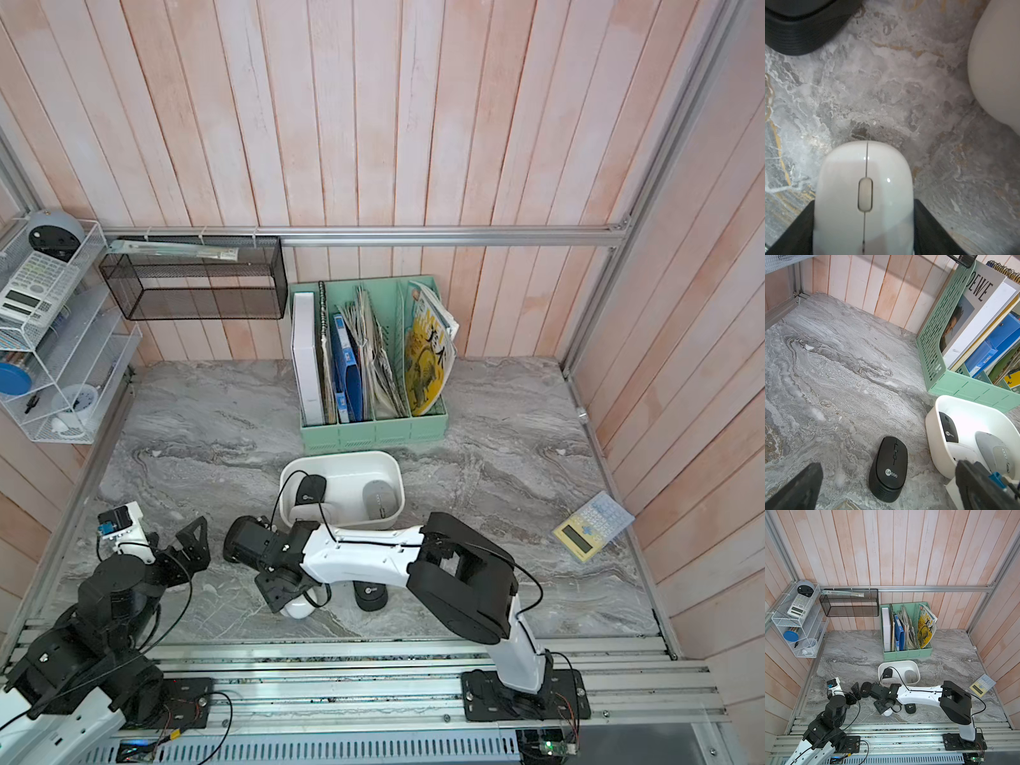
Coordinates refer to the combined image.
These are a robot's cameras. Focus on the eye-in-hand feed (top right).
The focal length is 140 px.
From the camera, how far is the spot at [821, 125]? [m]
About 0.095 meters from the camera.
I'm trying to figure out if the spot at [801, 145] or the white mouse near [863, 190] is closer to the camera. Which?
It's the white mouse near [863, 190].
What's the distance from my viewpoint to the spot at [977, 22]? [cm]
The spot at [977, 22] sits about 10.0 centimeters away.
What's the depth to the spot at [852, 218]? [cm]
The camera is 7.0 centimeters from the spot at [852, 218].
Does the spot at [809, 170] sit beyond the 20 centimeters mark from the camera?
no
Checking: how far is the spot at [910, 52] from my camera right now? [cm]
Its depth is about 9.7 centimeters.
